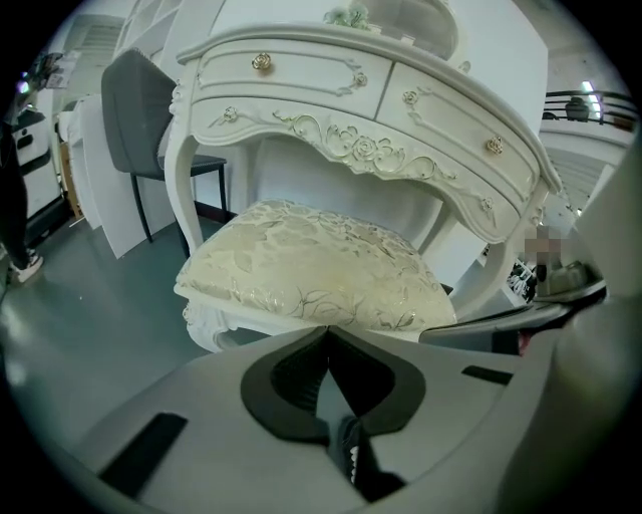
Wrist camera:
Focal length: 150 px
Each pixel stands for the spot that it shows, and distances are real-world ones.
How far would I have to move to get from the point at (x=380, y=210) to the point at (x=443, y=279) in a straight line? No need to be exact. 26 inches
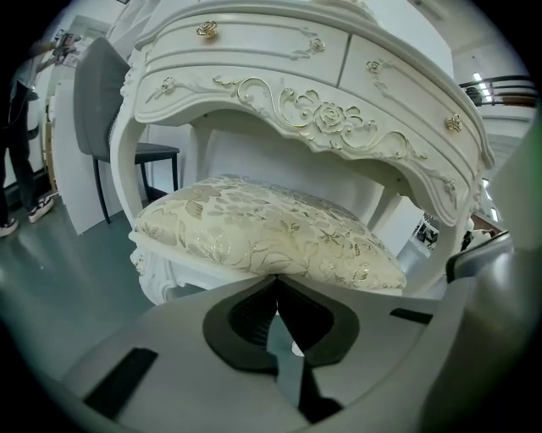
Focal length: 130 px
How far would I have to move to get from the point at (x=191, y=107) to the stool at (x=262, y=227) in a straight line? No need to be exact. 8 inches
